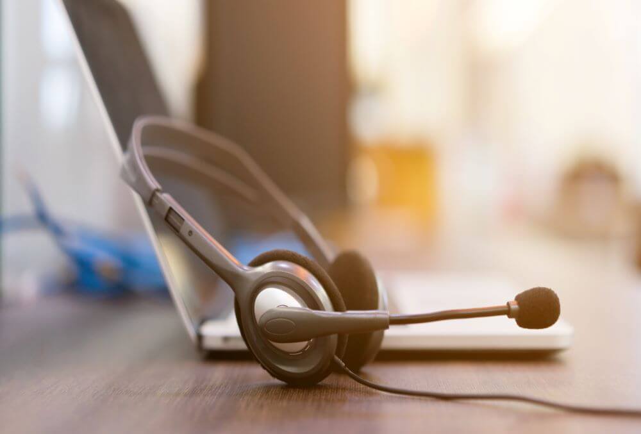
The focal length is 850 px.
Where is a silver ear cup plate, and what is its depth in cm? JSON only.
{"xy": [276, 301], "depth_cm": 36.9}
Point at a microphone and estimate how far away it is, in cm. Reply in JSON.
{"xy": [374, 320], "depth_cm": 36.5}
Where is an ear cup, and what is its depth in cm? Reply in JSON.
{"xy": [321, 280], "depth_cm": 37.7}
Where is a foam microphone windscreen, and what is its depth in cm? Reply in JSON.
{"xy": [538, 308], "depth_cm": 36.1}
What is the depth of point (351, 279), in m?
0.413
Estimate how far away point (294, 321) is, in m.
0.361
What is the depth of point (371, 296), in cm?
40.1
